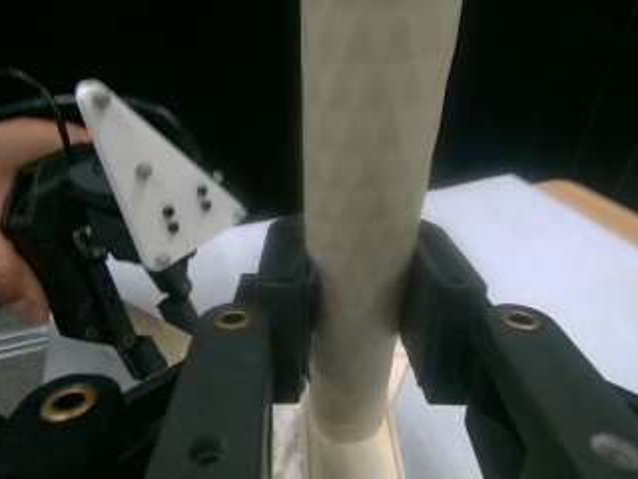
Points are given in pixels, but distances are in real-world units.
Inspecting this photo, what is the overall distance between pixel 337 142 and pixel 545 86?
56.49 inches

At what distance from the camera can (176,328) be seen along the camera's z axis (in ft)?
0.87

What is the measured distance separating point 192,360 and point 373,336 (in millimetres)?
45

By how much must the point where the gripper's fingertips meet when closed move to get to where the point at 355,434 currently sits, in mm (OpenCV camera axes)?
(3, 52, 17)

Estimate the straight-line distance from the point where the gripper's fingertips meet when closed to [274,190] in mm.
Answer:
868

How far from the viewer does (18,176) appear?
19.5 centimetres

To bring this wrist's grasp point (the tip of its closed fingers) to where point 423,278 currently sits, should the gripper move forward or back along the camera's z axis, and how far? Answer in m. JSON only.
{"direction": "back", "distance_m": 0.029}

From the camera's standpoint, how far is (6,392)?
1010 millimetres

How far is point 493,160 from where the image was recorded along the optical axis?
4.556 ft

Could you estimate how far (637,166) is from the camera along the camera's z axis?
1218mm

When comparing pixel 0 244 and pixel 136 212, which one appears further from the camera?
pixel 0 244

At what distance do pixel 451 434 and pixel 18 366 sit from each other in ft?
3.89

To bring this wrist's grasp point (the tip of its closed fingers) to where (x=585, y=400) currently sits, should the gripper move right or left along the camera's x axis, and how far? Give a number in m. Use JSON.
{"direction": "right", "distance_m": 0.026}

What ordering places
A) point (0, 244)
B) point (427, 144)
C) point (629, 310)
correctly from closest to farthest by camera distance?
point (427, 144) < point (0, 244) < point (629, 310)

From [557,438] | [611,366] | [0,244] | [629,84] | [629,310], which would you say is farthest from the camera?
[629,84]

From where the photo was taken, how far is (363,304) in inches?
3.50

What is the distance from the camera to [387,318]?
0.309 ft

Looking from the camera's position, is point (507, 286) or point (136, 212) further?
point (507, 286)

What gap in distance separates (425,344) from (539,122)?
1444mm

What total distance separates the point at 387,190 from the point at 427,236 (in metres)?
0.02

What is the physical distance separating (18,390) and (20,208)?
1072 mm

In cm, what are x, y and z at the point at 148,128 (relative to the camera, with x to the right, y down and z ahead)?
(-6.3, -4.1, 15.9)

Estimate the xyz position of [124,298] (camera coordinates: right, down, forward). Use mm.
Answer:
(-149, 45, 332)

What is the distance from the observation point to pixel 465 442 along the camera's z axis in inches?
9.33

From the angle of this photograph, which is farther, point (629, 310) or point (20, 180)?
point (629, 310)

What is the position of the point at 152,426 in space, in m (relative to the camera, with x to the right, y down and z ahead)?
(-0.026, 0.029, 0.066)

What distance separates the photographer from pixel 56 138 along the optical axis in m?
0.21
